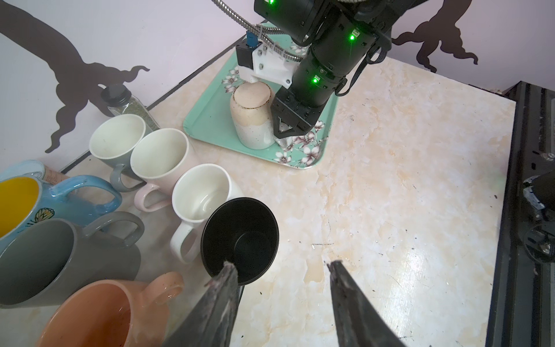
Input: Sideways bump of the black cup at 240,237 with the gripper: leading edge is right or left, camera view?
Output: left
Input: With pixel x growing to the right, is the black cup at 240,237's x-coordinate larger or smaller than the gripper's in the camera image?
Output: smaller
